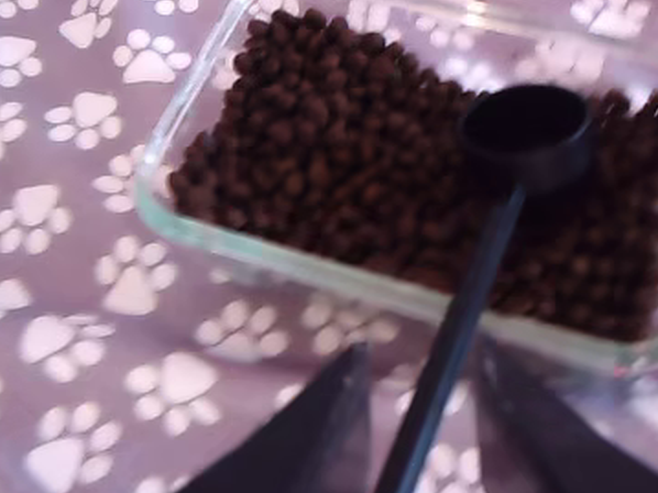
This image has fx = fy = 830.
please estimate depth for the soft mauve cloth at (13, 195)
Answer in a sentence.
The photo places the soft mauve cloth at (13, 195) at a depth of 0.361 m.
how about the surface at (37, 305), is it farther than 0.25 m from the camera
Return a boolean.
True
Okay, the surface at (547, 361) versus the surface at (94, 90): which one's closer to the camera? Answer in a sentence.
Of the surface at (94, 90) and the surface at (547, 361), the one nearer the lens is the surface at (547, 361).
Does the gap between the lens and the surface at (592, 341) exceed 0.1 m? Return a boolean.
True
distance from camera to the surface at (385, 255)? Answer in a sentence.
In this image, the depth of the surface at (385, 255) is roughly 0.288 m.
